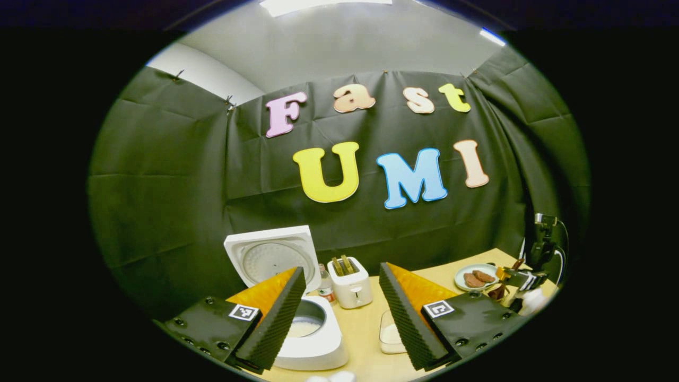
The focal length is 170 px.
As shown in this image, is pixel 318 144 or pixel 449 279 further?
pixel 318 144

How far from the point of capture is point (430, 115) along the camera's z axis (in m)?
0.83

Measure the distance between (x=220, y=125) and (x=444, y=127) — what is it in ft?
4.99

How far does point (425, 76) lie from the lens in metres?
0.82

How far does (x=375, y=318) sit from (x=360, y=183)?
715mm

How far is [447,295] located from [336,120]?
1010 mm

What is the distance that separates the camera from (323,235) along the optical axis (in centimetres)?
88.6

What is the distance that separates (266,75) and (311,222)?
107.52 inches

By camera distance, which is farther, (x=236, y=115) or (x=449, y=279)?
(x=236, y=115)

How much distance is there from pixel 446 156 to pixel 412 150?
0.690 feet

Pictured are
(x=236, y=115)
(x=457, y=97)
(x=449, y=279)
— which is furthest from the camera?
(x=236, y=115)

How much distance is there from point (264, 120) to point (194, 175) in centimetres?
61.6

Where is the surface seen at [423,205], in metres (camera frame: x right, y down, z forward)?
(0.455, 0.084, 0.829)

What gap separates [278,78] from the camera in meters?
2.08

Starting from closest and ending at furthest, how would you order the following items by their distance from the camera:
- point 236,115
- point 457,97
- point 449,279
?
point 449,279 < point 457,97 < point 236,115

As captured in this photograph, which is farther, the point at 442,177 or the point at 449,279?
the point at 442,177

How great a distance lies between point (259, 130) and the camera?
980 mm

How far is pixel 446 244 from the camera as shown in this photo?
78.7cm

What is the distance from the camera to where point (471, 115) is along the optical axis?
760 millimetres

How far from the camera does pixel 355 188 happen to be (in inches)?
34.64

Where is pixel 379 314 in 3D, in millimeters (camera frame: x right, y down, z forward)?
(146, 507, 451)

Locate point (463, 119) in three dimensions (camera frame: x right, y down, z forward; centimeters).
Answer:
(80.6, -52.9, 77.6)

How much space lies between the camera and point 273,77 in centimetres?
201.3
